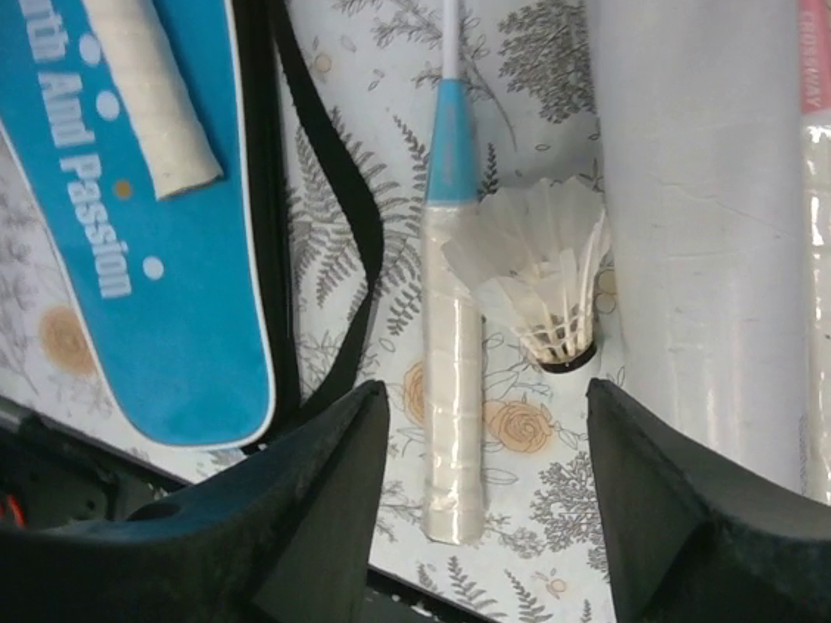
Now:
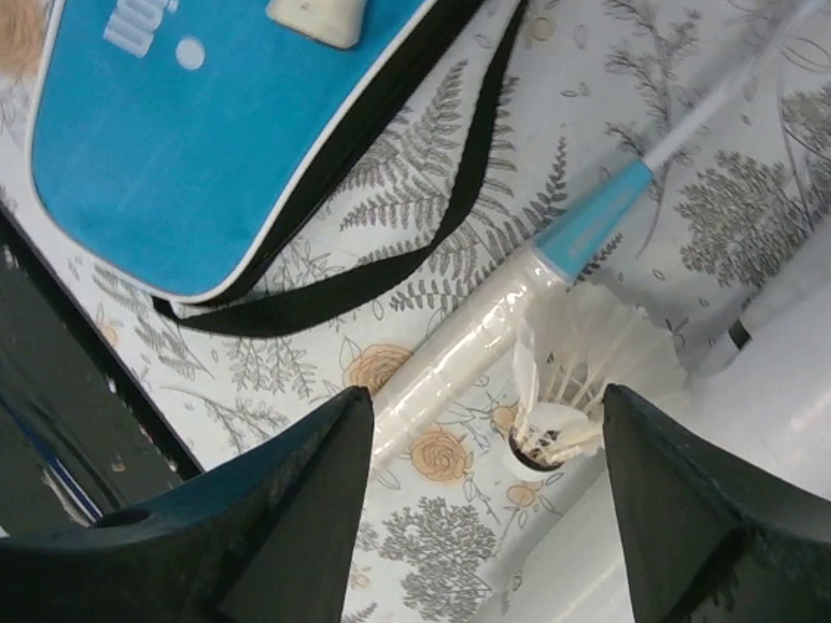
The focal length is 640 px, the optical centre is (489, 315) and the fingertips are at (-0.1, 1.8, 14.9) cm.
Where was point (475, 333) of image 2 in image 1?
[457, 305]
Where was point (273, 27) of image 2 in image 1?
[171, 205]
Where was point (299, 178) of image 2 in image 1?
[259, 289]
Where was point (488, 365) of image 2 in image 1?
[482, 322]
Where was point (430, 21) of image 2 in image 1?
[252, 120]
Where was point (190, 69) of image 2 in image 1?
[159, 276]
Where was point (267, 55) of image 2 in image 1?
[190, 227]
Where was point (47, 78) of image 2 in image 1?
[96, 349]
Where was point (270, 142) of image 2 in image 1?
[230, 283]
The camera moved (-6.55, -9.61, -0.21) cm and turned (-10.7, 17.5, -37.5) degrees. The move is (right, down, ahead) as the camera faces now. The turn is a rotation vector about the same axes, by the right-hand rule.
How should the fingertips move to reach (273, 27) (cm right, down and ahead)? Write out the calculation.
Same point in image 1: (171, 205)
Lens distortion: small
Corrected for the turn = (171, 205) rotated by (10.7, -17.5, 37.5) degrees = (79, -260)
Disparity in y = -260 − 27 = -287 px
Pixels from centre = -260 − 315 = -575 px
Depth = (focal length × move down − pixels from centre × move ahead) / disparity = (640 × (-9.61) − (-575) × (-0.21)) / (-287) = (-6150.4 − 120.75) / (-287) = -6271.15 / (-287) = 21.9 cm
Right of the camera = (x − centre x) × depth / focal length = (273 − 489) × 21.9 / 640 = -7.4 cm
Down from the camera = (y − centre y) × depth / focal length = (27 − 315) × 21.9 / 640 = -9.9 cm
Offset = (right, down, depth) − fingertips = (-7.4, -9.9, 21.9) − (-0.1, 1.8, 14.9) = (-7.3, -11.7, 7.0) cm
Would closing now pinch that exact spot? no
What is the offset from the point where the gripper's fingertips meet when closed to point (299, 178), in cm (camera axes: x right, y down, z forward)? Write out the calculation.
Same point in image 1: (259, 289)
Lens distortion: small
Corrected for the turn = (259, 289) rotated by (10.7, -17.5, 37.5) degrees = (124, -79)
Disparity in y = -79 − 178 = -257 px
Pixels from centre = -79 − 315 = -394 px
Depth = (focal length × move down − pixels from centre × move ahead) / disparity = (640 × (-9.61) − (-394) × (-0.21)) / (-257) = (-6150.4 − 82.74) / (-257) = -6233.14 / (-257) = 24.3 cm
Right of the camera = (x − centre x) × depth / focal length = (299 − 489) × 24.3 / 640 = -7.2 cm
Down from the camera = (y − centre y) × depth / focal length = (178 − 315) × 24.3 / 640 = -5.2 cm
Offset = (right, down, depth) − fingertips = (-7.2, -5.2, 24.3) − (-0.1, 1.8, 14.9) = (-7.1, -7.0, 9.4) cm
Would closing now pinch that exact spot? no
